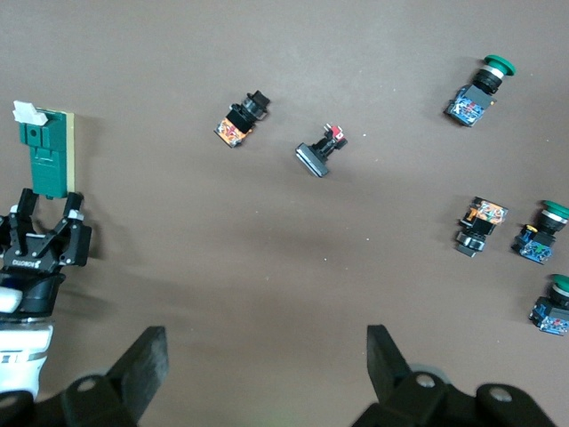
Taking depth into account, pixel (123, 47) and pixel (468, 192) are 50 cm apart.
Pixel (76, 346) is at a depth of 60 cm.
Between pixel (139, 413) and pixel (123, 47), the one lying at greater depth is pixel (123, 47).
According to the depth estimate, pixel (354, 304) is 52 cm from the camera.
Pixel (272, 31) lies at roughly 43 cm from the camera.
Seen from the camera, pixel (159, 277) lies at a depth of 54 cm.
